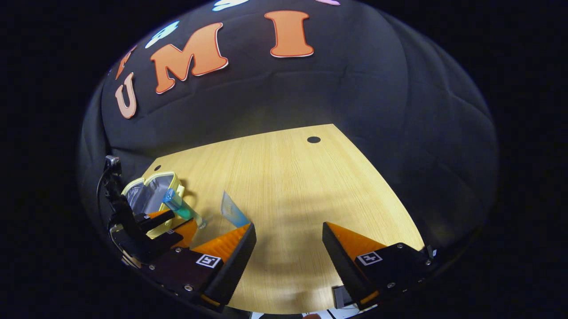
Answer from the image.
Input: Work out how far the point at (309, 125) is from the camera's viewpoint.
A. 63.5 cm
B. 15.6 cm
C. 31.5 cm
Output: A
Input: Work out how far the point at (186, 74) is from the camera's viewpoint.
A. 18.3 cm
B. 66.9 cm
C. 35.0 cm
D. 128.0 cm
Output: C
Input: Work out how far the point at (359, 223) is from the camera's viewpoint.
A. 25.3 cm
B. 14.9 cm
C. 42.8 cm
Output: A
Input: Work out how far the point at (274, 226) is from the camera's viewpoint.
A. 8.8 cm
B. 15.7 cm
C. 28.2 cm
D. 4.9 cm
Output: C
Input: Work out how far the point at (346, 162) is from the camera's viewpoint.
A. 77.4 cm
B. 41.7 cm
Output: B
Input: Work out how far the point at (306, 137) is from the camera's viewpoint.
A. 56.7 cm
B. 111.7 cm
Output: A
